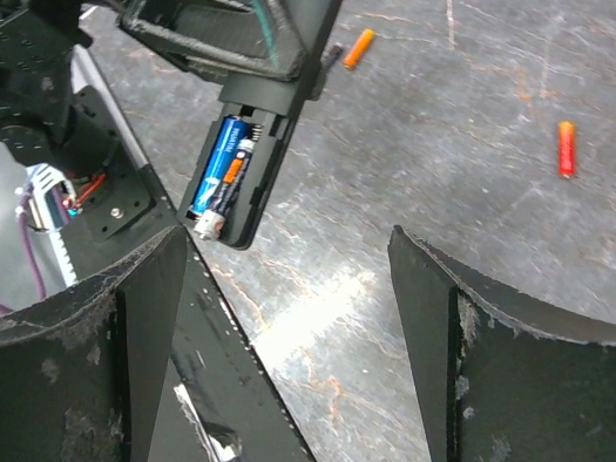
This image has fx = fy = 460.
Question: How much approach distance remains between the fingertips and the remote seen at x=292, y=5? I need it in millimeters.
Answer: Looks like 93mm.

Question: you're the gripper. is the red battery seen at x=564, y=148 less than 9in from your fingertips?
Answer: No

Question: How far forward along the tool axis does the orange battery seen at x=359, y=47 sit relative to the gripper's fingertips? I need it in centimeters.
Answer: It's 29.2cm.

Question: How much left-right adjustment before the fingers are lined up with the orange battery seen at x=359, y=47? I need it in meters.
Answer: Close to 0.070m right.

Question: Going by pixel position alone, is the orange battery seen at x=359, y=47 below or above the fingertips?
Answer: The orange battery seen at x=359, y=47 appears above the fingertips in the 2D image.

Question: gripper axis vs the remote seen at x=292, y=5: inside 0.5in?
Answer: No

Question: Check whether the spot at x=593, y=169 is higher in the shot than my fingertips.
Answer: Yes.

